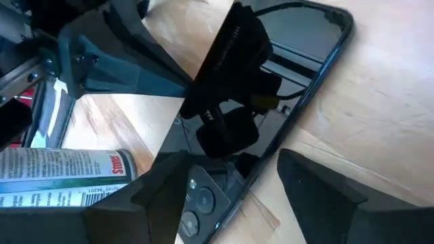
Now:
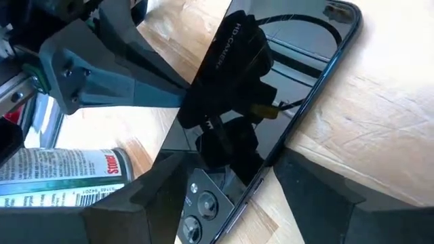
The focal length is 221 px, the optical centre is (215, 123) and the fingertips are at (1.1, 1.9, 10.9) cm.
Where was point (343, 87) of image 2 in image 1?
[342, 84]
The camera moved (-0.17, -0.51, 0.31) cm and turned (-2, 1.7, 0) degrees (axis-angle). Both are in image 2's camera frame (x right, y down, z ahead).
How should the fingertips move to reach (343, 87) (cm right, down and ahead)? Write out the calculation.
Match in image 1: (342, 84)
Lens distortion: small
With the camera's turn undone = (342, 84) rotated by (2, -1.7, 0) degrees = (334, 77)
Parallax in y = 77 - 87 = -10 px
Pixels from centre = 77 - 123 = -46 px
Depth = (focal length · move down - pixels from centre · move ahead) / parallax = (221 · (-0.51) - (-46) · 0.31) / (-10) = (-112.71 - (-14.26)) / (-10) = -98.45 / (-10) = 9.8 cm
Right of the camera = (x - centre x) · depth / focal length = (343 - 215) · 9.8 / 221 = 5.7 cm
Down from the camera = (y - centre y) · depth / focal length = (87 - 123) · 9.8 / 221 = -1.6 cm
Offset = (right, down, depth) - fingertips = (5.7, -1.6, 9.8) - (1.1, 1.9, 10.9) = (4.6, -3.5, -1.1) cm
Would the fingertips close on that exact spot? no
